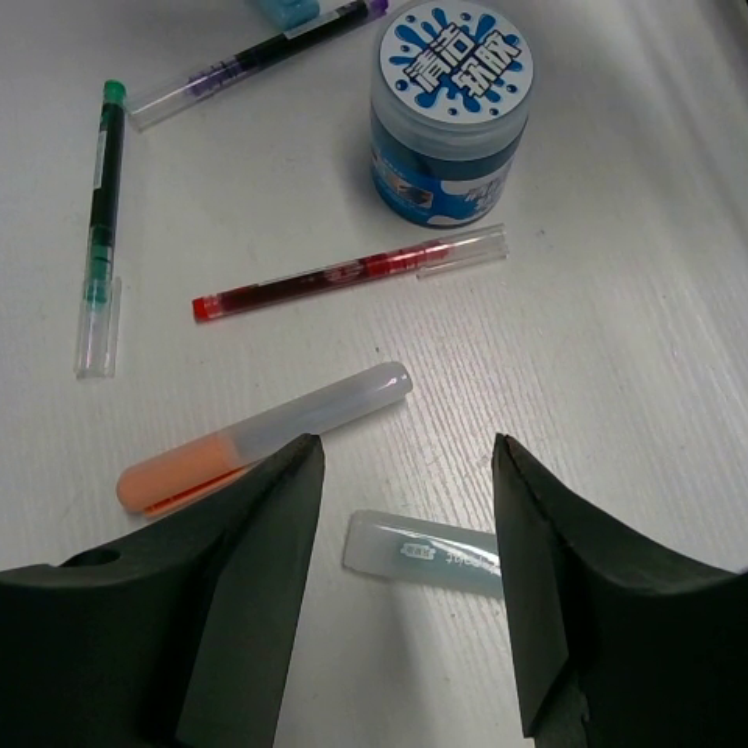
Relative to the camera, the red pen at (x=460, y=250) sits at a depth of 10.9 inches.
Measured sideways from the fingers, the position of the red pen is 0.7 inches right.
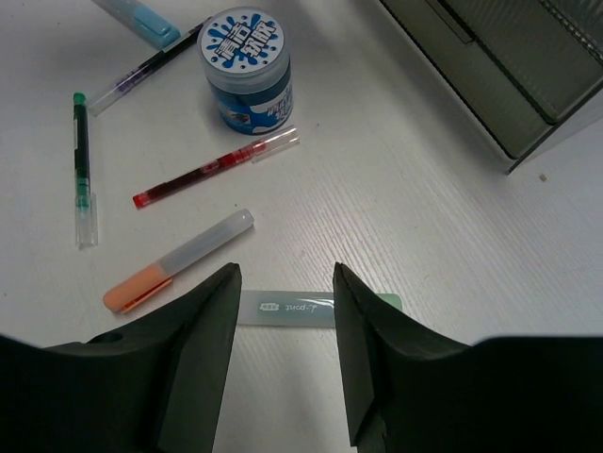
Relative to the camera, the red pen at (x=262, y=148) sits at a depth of 11.8 inches.
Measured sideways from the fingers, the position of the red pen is 1.1 inches left.
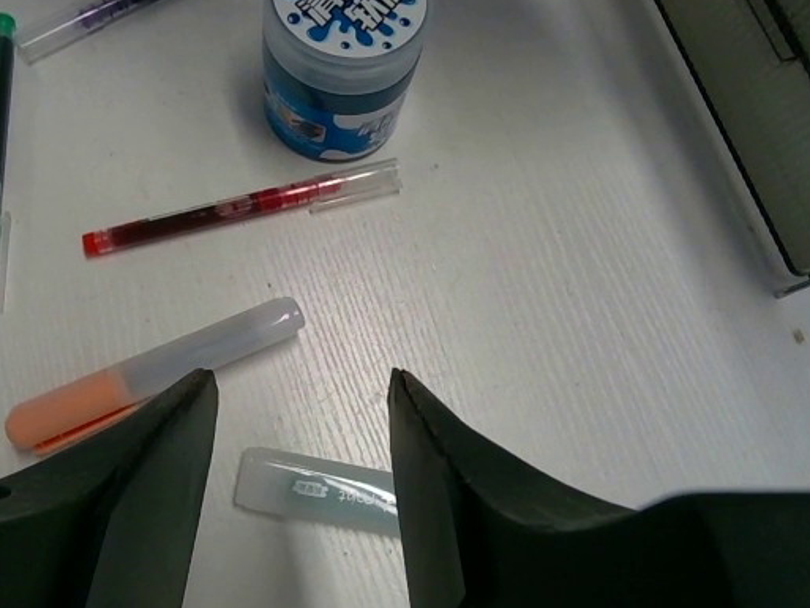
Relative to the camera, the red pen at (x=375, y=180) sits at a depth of 11.0 inches.
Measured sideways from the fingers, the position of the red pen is 1.1 inches right.
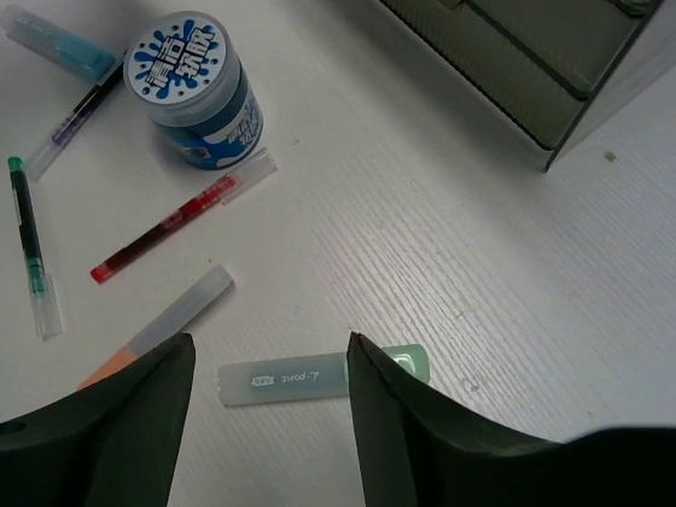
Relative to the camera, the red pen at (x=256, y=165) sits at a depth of 12.1 inches.
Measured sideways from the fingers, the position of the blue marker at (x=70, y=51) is 6.3 inches left.
